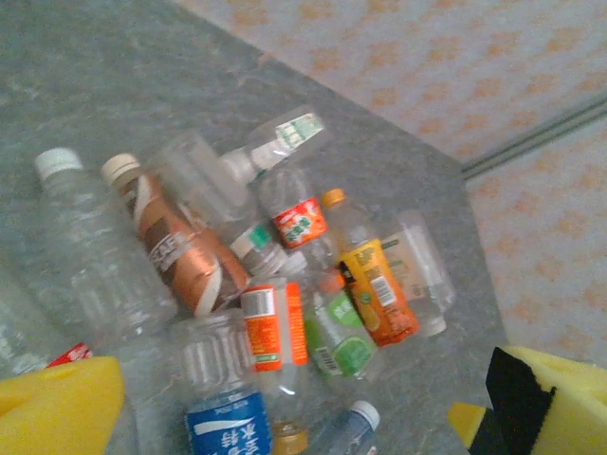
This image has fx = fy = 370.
<question>Say the depth of the orange-label bottle at 275,327. Measure in mm. No need to be exact. Reply in plain English.</question>
<answer>The orange-label bottle at 275,327 sits 336 millimeters from the camera.</answer>
<question>Estimate the camera's range to pixel 580,281. Measure in mm. No need to be exact. Reply in plain English.</question>
<answer>The camera depth at pixel 580,281 is 680 millimeters.</answer>
<question>Tell me the distance from the viewpoint to the blue-label bottle at 229,426. Measure in mm. No need to be exact. Reply in plain English.</question>
<answer>The estimated depth of the blue-label bottle at 229,426 from the camera is 275 millimeters.</answer>
<question>From the camera's viewpoint, is pixel 488,307 closer in than pixel 187,399? True or false?</question>
<answer>false</answer>
<question>I'd like to know which is nearer the camera: pixel 266,383 or pixel 441,245. Reply in plain English.</question>
<answer>In the depth comparison of pixel 266,383 and pixel 441,245, the closer one is pixel 266,383.</answer>
<question>Distance of the blue-label bottle at 229,426 relative to the orange-label bottle at 275,327 in mm? No need to be exact. Reply in plain English.</question>
<answer>The orange-label bottle at 275,327 and the blue-label bottle at 229,426 are 89 millimeters apart.</answer>
<question>If you stretched a string from pixel 606,303 straight to pixel 187,399, how long would it be in mm? No need to be exact. Reply in plain English.</question>
<answer>Pixel 606,303 and pixel 187,399 sit about 716 millimeters from each other.</answer>
<question>In this picture, how far from the camera is pixel 606,303 in mm? No need to be exact. Reply in plain English.</question>
<answer>Seen from the camera, pixel 606,303 lies at a depth of 644 millimeters.</answer>
